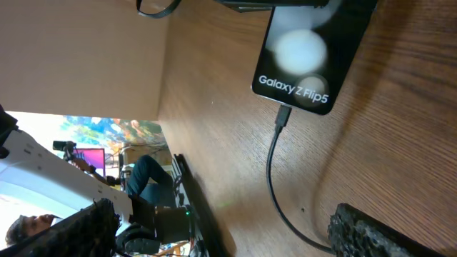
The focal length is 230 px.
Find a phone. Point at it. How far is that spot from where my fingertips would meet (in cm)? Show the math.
Where the fingertips would meet: at (225, 212), depth ≈ 9.5 cm
Phone: at (315, 34), depth ≈ 17.1 cm
Ahead = object depth − fingertip depth = 17.1 − 9.5 = 7.6 cm
Right of the fingertips ≈ 6.6 cm
Down from the fingertips ≈ -10.4 cm
Total distance = √(ahead² + right² + down²) = √(7.6² + 6.6² + (-10.4)²) = 14.5 cm
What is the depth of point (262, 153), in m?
0.30
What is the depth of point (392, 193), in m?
0.16
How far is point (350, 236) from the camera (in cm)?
8.2
